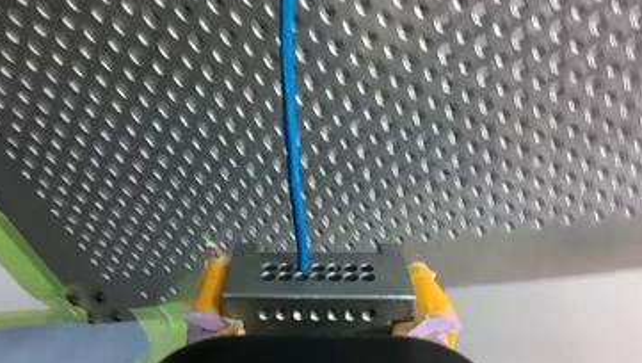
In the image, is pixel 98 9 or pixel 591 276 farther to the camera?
pixel 591 276

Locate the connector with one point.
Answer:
(319, 290)

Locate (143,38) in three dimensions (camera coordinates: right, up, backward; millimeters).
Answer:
(-106, 85, -322)

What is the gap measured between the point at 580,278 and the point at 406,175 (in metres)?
0.175

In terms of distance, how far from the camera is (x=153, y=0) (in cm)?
30.7

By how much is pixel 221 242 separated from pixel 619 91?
0.298 meters

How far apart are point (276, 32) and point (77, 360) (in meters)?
0.540

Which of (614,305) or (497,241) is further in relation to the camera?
(614,305)

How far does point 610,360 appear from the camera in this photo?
0.496 meters

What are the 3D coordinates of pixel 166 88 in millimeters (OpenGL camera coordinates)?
(-99, 59, -342)

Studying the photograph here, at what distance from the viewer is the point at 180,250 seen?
444 millimetres

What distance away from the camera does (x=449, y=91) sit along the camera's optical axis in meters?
0.329

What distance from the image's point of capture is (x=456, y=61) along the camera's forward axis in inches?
12.44

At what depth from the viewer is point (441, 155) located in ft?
1.181

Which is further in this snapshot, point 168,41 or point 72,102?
point 72,102

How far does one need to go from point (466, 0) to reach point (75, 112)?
0.842 feet

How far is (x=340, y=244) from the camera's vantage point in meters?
0.422

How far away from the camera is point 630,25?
11.62 inches
